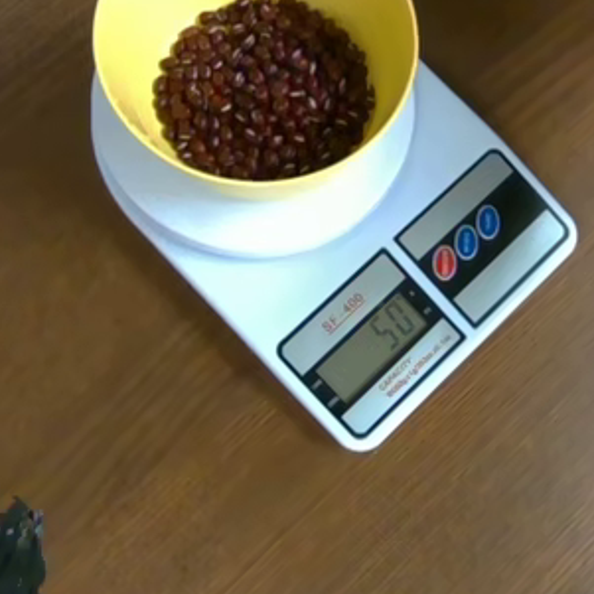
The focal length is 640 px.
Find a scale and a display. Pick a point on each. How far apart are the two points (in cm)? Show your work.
Scale: at (362, 277), depth ~ 28.7 cm
Display: at (393, 326), depth ~ 28.9 cm
Difference in the image plane ~ 2.6 cm
Depth difference = 28.9 - 28.7 = 0.2 cm
Distance = sqrt(difference in the image plane**2 + depth difference**2) = sqrt(2.6**2 + 0.2**2) = 2.6 cm
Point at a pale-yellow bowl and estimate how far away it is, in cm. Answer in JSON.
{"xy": [152, 2], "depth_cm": 25.5}
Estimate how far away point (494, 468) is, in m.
0.299
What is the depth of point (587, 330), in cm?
31.3
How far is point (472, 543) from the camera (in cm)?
29.2
